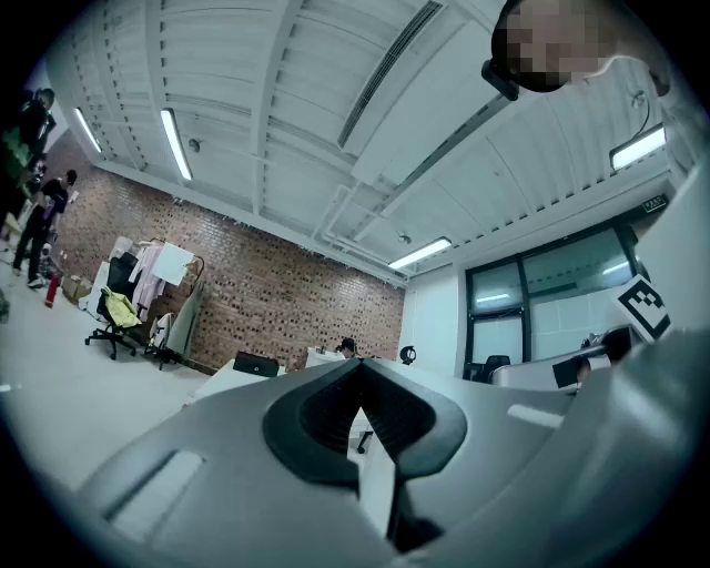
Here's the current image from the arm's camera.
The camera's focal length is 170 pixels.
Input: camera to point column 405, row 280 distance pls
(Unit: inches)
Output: 146.3 in
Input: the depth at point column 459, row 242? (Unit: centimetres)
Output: 252.1 cm
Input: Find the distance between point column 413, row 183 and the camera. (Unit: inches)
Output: 64.3 in
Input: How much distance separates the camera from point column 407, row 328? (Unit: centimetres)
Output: 326.6 cm
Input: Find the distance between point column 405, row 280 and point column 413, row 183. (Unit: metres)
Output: 2.393 m
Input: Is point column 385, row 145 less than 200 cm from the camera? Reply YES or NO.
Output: YES
